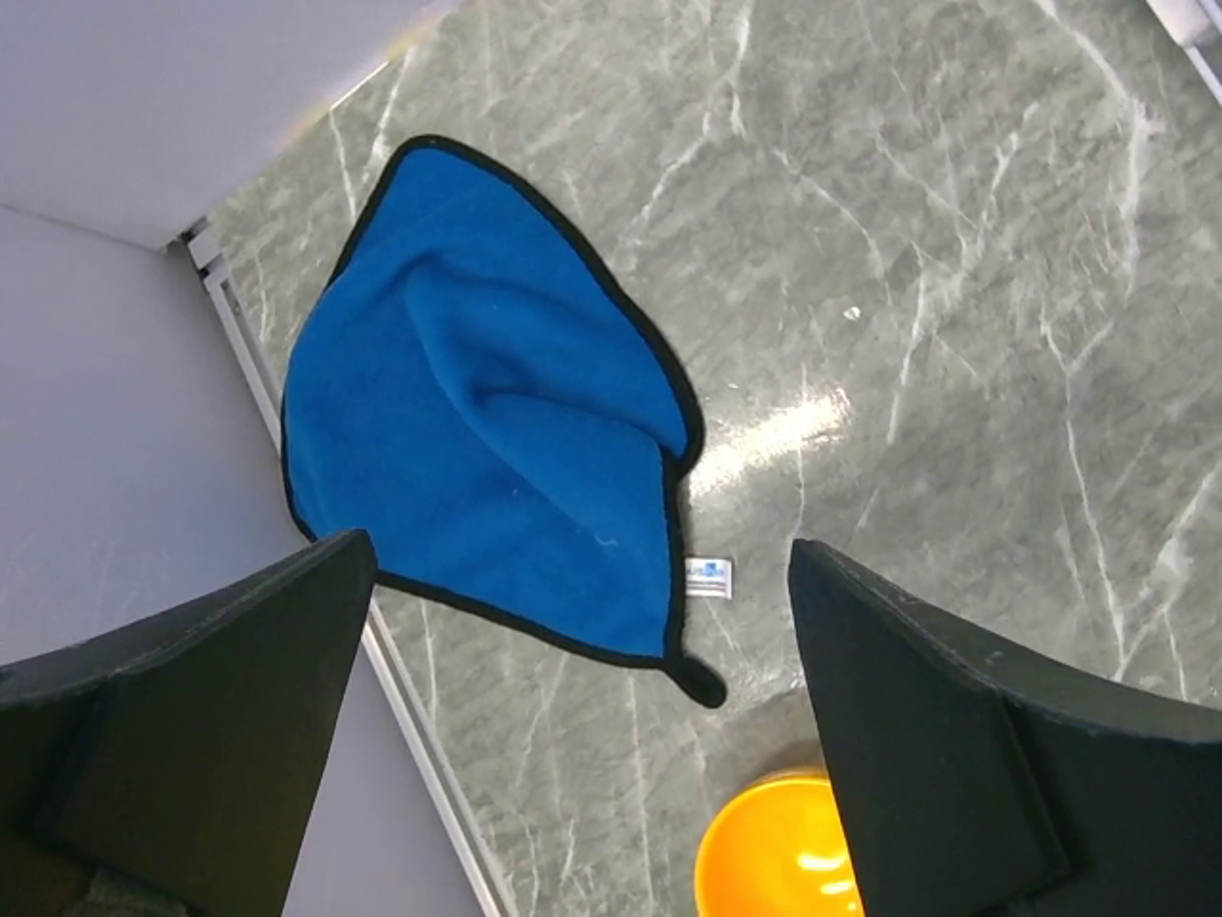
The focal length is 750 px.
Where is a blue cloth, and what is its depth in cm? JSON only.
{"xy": [499, 440], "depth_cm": 38.8}
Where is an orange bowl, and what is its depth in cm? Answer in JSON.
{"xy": [774, 849], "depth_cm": 36.6}
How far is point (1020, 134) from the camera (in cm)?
34.5
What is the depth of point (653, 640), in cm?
39.9
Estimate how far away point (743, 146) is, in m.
0.385
